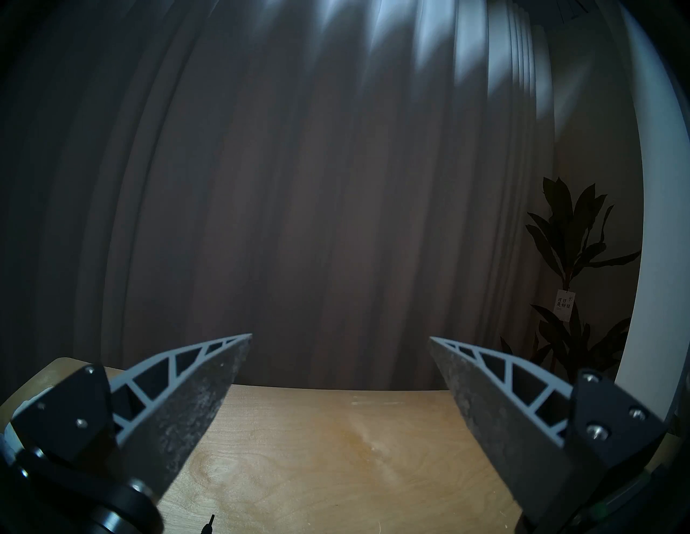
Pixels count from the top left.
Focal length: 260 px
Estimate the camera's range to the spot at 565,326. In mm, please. Roughly 974 millimetres.
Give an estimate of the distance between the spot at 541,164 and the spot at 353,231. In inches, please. Roughly 46.7 inches.
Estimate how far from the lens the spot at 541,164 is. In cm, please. Roughly 130.4 centimetres.
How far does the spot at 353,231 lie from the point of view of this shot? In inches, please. Roughly 40.4 inches.
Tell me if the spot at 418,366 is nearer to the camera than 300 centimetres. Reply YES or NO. YES.
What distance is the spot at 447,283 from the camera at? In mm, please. Roughly 1127 millimetres.
